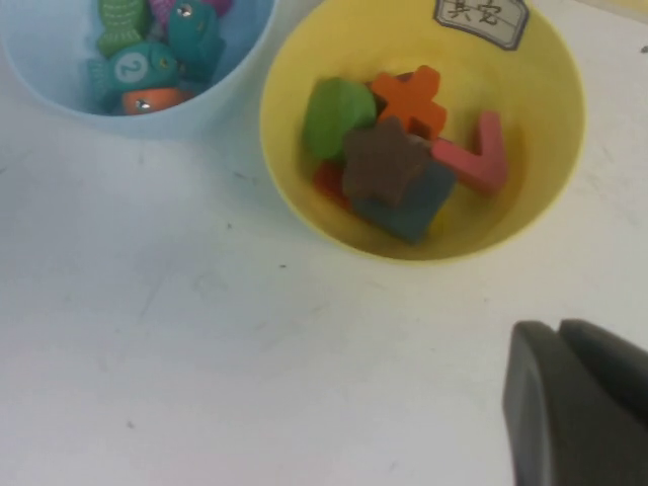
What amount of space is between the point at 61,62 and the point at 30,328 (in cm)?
12.1

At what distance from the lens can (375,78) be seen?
0.921 feet

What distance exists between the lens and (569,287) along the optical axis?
0.827 ft

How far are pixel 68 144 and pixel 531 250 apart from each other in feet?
0.71

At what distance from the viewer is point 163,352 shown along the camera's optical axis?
0.26 m

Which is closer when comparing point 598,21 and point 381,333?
point 381,333

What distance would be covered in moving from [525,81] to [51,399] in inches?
9.30

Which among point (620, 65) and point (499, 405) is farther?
point (620, 65)

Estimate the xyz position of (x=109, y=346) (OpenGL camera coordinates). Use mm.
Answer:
(-89, -42, -266)

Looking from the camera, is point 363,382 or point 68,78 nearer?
point 363,382

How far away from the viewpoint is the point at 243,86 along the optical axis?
26.6cm

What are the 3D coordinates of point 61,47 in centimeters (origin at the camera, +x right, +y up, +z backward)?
(-11.8, 9.4, -28.6)

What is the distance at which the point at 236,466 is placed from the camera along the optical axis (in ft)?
0.81

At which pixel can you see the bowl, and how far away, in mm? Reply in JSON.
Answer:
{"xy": [354, 42], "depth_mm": 267}

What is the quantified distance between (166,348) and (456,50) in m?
0.18

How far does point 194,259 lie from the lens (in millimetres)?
273

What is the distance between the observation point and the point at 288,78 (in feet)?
0.83

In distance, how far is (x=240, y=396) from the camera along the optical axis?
254mm
